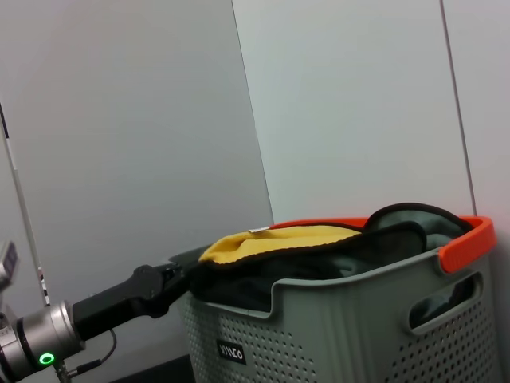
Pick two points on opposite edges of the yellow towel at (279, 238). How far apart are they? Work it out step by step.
Actual span ~ 16.4 cm
Edges: (203, 254), (340, 227)
Apparent span = sqrt((340 - 203)**2 + (254 - 227)**2) = 140 px
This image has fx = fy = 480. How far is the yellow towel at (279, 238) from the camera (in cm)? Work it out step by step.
Distance from the camera = focal length * actual span / apparent span = 480 * 16.4 / 140 = 56.2 cm
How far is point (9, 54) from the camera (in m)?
0.707
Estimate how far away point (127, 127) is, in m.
0.776
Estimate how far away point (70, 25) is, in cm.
74.2
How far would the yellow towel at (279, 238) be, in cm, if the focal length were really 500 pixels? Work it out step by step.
Distance from the camera = focal length * actual span / apparent span = 500 * 16.4 / 140 = 58.6 cm
